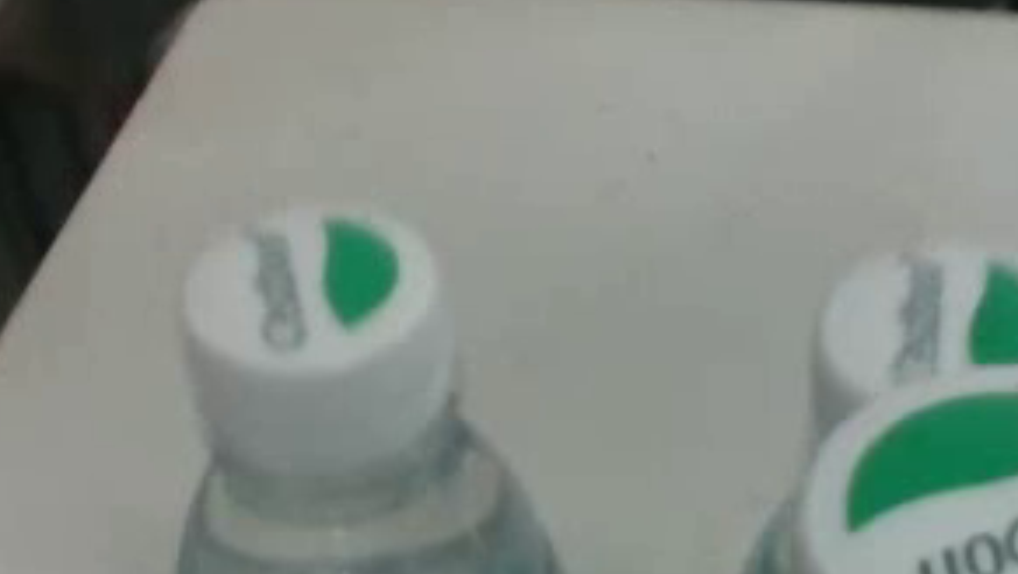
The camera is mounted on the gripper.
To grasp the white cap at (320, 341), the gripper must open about 3.1 centimetres.
